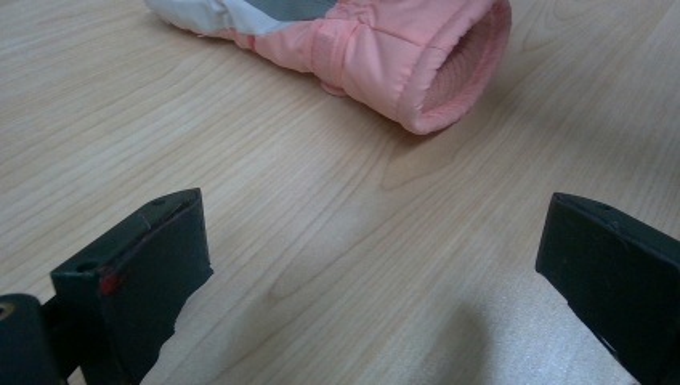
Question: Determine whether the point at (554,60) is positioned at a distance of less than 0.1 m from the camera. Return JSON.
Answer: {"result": false}

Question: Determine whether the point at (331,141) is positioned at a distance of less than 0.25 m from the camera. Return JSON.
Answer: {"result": true}

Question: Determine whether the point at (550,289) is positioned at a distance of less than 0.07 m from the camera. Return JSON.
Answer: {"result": false}

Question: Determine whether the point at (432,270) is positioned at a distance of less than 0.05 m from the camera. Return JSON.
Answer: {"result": false}

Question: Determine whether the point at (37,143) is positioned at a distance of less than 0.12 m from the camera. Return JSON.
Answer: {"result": false}

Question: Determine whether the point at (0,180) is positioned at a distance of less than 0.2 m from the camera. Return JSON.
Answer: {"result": true}

